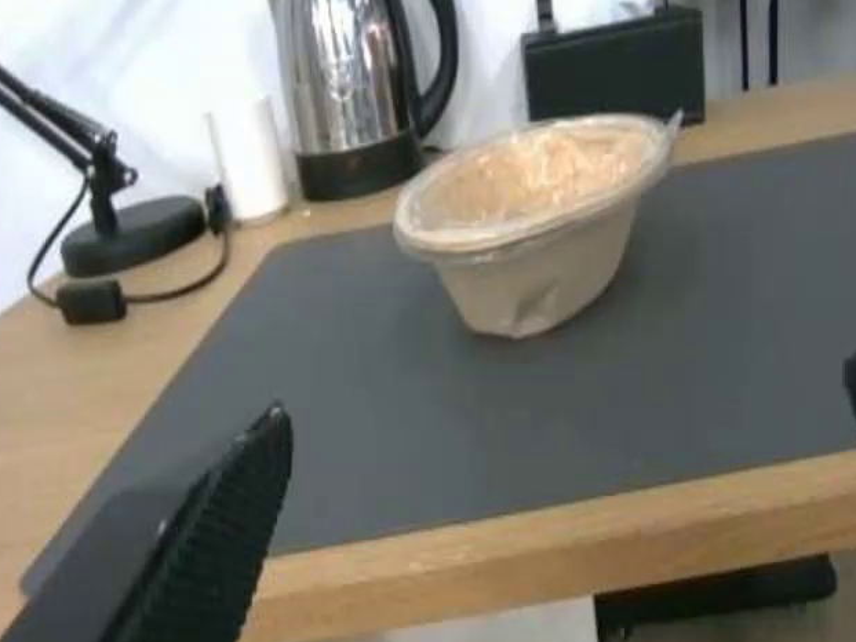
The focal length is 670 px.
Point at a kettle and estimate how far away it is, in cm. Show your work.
Position in the image: (359, 112)
Endpoints: (280, 58), (456, 30)
Span in pixels = √((456 − 280)² + (58 − 30)²) = 178 px
Actual span ≈ 19.8 cm
Distance from the camera = focal length × actual span ÷ span in pixels = 670 × 19.8 ÷ 178 = 74.5 cm
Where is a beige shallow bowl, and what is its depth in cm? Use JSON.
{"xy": [557, 174], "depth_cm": 46.5}
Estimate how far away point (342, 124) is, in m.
0.72
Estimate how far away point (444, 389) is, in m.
0.34
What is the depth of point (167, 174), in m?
0.91
